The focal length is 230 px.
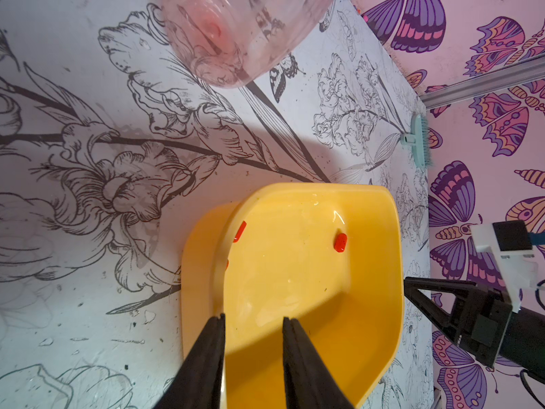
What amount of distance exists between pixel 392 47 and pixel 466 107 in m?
0.305

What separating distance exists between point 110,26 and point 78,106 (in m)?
0.051

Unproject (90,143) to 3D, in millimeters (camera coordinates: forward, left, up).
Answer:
(119, 101, 32)

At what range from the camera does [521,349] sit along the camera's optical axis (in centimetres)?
25.0

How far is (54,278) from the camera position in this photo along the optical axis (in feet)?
0.350

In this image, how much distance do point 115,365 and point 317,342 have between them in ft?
0.624

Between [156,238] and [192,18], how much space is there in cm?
15.1

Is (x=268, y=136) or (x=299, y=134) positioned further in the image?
(x=299, y=134)

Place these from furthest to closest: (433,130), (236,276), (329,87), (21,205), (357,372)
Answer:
(433,130) > (329,87) > (357,372) > (236,276) > (21,205)

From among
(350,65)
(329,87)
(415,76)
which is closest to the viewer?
(329,87)

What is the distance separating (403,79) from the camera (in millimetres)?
532

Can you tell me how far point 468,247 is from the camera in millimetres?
613

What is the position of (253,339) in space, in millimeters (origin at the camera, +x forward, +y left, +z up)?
(191, 17, -105)

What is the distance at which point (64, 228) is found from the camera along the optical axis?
110mm

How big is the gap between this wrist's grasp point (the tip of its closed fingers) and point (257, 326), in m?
0.110

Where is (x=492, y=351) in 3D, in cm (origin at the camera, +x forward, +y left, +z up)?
(25.4, -22.3, -14.1)

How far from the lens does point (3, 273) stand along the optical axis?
9.4 cm

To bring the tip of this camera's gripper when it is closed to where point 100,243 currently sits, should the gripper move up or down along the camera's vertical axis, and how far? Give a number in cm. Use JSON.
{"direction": "up", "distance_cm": 2.9}

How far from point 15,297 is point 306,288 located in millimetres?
214

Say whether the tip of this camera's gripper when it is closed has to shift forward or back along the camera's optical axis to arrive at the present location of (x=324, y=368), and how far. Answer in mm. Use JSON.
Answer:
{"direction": "back", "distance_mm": 28}

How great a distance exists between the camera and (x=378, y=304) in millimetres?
270

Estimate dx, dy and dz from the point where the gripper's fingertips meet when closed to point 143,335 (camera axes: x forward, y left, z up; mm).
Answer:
(40, 72, -26)

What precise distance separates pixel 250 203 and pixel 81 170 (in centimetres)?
9.3

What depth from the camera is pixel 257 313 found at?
7.66 inches

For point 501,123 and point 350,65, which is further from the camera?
point 501,123

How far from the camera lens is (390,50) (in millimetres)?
501

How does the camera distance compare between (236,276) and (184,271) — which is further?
(236,276)
